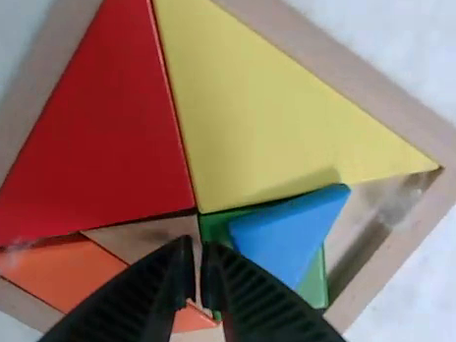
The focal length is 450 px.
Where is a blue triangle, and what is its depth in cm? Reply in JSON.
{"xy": [288, 232], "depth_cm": 12.8}
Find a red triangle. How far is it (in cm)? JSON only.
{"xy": [102, 140], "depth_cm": 12.8}
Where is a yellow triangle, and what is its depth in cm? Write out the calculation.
Pixel: (268, 119)
Edges: (195, 195), (293, 60)
Size in pixels = √((293 − 195)² + (195 − 60)²) = 167 px
True size ≈ 4.7 cm
Depth = focal length × true size ÷ size in pixels = 450 × 4.7 ÷ 167 = 12.7 cm
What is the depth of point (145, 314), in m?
0.098
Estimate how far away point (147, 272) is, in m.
0.113
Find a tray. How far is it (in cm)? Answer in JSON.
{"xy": [24, 99], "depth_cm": 12.9}
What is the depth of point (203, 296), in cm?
12.1
